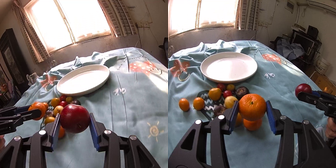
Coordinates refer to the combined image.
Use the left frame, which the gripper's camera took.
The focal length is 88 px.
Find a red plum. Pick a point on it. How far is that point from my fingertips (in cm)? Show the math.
Where the fingertips would meet: pixel (76, 117), depth ~ 12.9 cm
Red plum: pixel (75, 120), depth ~ 10.0 cm
Forward = object depth - fingertip depth = 10.0 - 12.9 = -2.9 cm
Right of the fingertips ~ -0.1 cm
Down from the fingertips ~ -0.4 cm
Total distance = sqrt(forward**2 + right**2 + down**2) = sqrt((-2.9)**2 + (-0.1)**2 + (-0.4)**2) = 2.9 cm
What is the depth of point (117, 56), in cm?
43.8
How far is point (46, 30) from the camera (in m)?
1.078
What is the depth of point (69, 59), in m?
1.300
